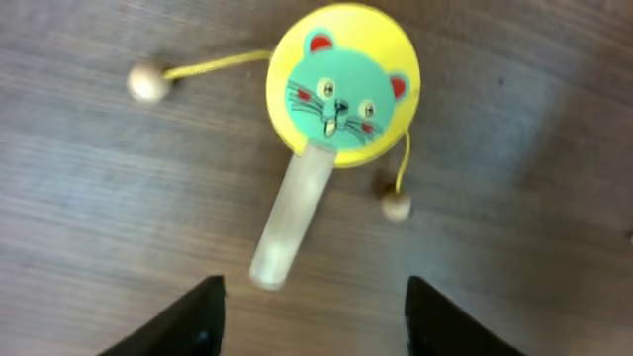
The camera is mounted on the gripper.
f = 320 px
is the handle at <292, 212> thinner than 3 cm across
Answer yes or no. Yes.
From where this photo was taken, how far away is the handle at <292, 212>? 11.3 cm.
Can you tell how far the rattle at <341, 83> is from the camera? 10.0 cm.
